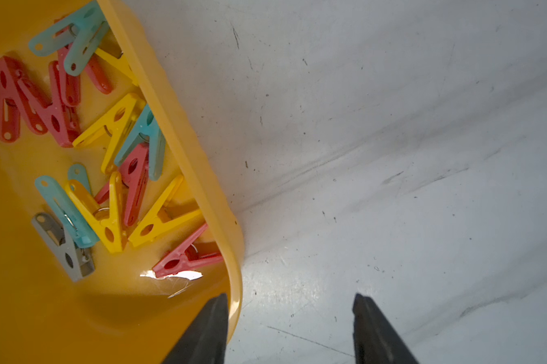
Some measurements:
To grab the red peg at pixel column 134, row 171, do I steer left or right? From the hand's current position, the red peg at pixel column 134, row 171 is to the left.
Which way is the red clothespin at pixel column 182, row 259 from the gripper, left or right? In the photo, the red clothespin at pixel column 182, row 259 is found to the left of the gripper.
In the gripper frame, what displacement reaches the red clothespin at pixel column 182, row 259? In the end effector's own frame, reaching the red clothespin at pixel column 182, row 259 takes a move of 7.9 cm left, 5.8 cm down and 7.9 cm forward.
